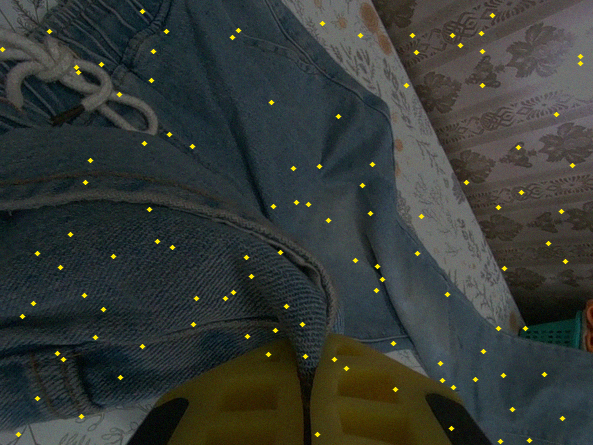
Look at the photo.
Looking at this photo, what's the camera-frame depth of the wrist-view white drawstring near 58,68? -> Approximately 21.0 centimetres.
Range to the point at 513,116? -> Approximately 51.1 centimetres.
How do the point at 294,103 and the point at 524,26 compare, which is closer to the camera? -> The point at 294,103.
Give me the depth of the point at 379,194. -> Approximately 38.5 centimetres.
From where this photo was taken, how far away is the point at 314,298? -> Approximately 7.9 centimetres.
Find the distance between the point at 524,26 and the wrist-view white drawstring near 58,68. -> Approximately 49.4 centimetres.
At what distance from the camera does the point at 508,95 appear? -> Approximately 49.7 centimetres.
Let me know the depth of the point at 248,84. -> Approximately 26.9 centimetres.
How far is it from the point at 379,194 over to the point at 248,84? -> Approximately 18.4 centimetres.
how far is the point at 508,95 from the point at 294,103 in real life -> Approximately 34.7 centimetres.
